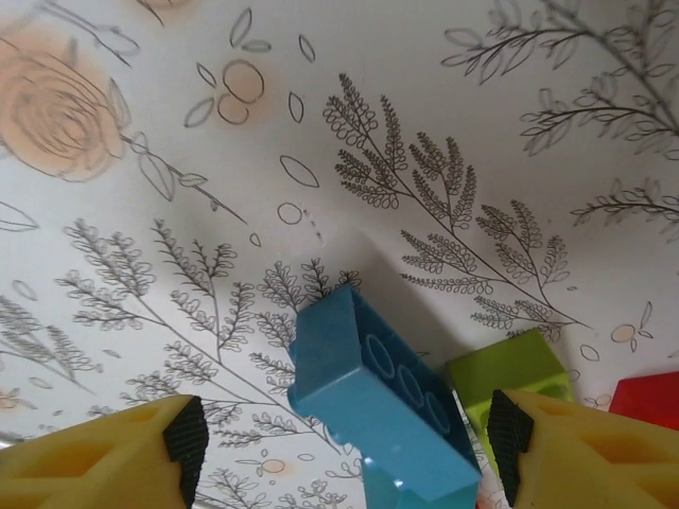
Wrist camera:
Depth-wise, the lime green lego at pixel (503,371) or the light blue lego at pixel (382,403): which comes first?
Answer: The light blue lego, by the look of it.
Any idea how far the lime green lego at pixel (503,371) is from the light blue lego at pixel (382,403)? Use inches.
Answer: It comes to 2.0 inches.
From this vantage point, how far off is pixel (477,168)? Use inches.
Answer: That's 4.0 inches.
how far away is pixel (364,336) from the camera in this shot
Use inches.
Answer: 4.2 inches from the camera.
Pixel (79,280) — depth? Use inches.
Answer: 4.3 inches.
